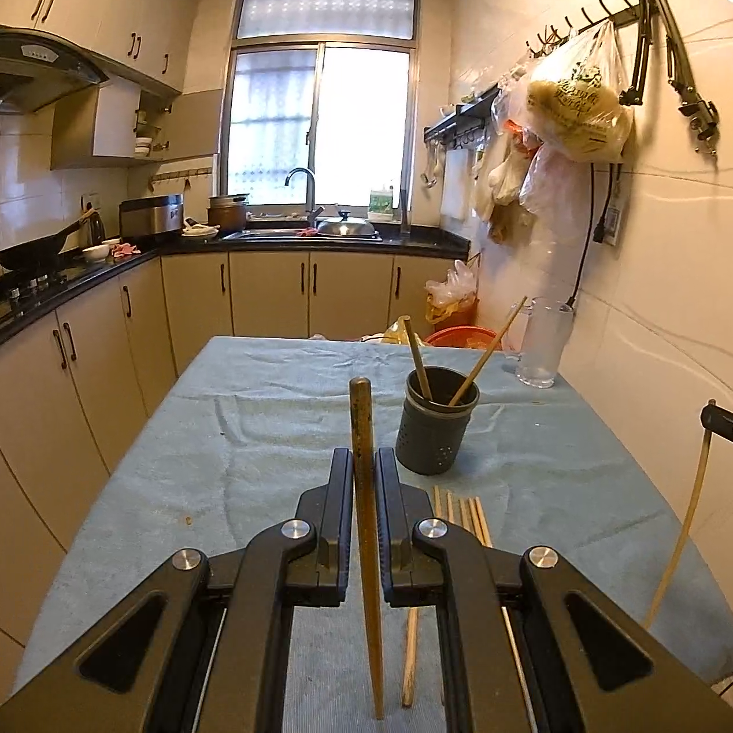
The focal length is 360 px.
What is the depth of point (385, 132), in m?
1.799
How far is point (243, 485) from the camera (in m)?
0.353
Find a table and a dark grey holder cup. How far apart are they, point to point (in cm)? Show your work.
Table: pixel (251, 433), depth ≈ 43.2 cm
Dark grey holder cup: pixel (437, 424), depth ≈ 35.9 cm
Difference in the image plane ≈ 22.1 cm
Depth difference = 43.2 - 35.9 = 7.3 cm
Total distance = √(difference in the image plane² + depth difference²) = √(22.1² + 7.3²) = 23.3 cm
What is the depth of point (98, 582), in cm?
20.6
